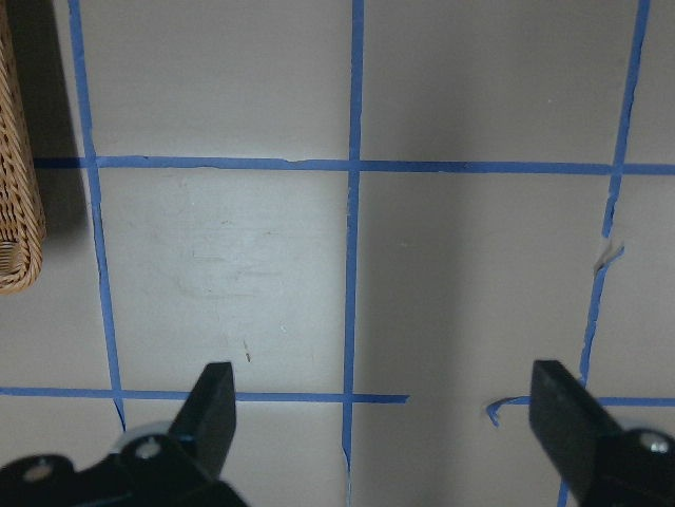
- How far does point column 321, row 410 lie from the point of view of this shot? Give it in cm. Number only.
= 51.1
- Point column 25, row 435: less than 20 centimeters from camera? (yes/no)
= No
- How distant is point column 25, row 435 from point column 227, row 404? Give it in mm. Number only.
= 514
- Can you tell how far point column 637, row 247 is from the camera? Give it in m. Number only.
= 0.463
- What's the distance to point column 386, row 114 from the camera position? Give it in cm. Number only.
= 43.2
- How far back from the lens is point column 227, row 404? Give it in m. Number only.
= 0.136
